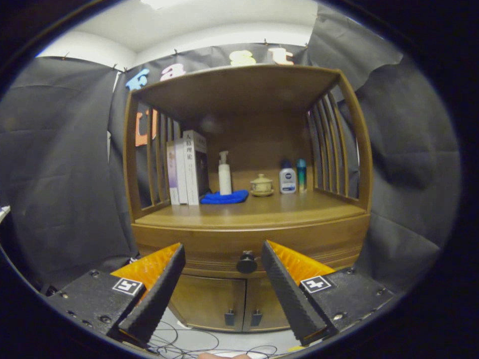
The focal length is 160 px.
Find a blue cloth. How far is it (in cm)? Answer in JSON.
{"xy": [213, 198], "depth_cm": 50.9}
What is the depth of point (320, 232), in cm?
25.5
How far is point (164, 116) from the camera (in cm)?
50.8
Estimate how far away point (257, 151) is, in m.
0.613
